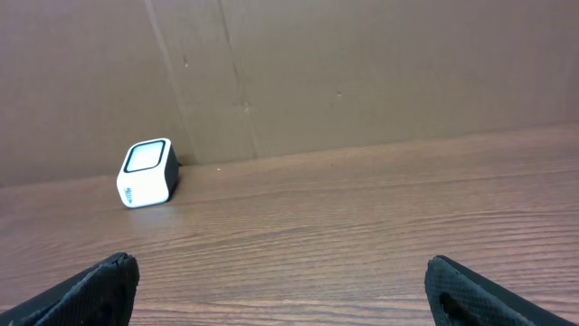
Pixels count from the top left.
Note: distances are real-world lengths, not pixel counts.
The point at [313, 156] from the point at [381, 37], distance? 0.258 metres
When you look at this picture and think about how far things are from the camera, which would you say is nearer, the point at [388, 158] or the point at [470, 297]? the point at [470, 297]
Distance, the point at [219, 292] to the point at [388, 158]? 0.374 metres
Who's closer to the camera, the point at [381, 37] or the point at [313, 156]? the point at [381, 37]
